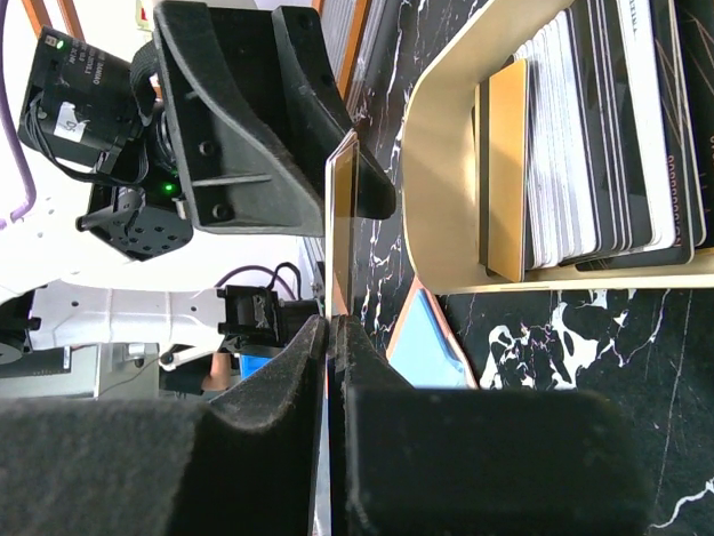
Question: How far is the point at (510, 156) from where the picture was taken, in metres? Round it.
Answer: 0.18 m

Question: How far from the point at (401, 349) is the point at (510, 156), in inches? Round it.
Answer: 8 in

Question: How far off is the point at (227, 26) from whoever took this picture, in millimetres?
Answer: 201 mm

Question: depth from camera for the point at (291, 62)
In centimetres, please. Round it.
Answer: 21 cm

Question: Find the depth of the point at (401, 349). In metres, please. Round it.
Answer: 0.34 m

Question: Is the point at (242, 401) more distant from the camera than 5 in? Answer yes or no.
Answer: No

